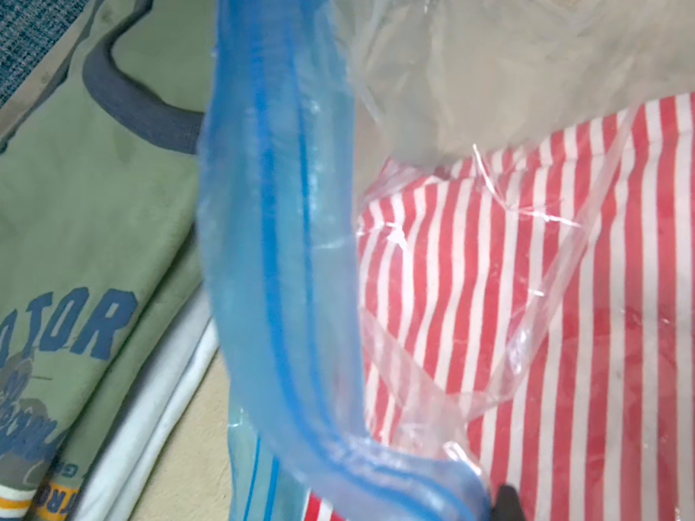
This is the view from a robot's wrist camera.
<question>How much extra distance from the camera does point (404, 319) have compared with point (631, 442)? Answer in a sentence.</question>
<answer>The gap is 5.8 centimeters.</answer>
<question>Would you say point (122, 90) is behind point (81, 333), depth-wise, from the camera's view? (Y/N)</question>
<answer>Y</answer>
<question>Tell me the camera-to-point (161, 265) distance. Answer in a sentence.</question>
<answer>The depth is 24.9 centimeters.</answer>
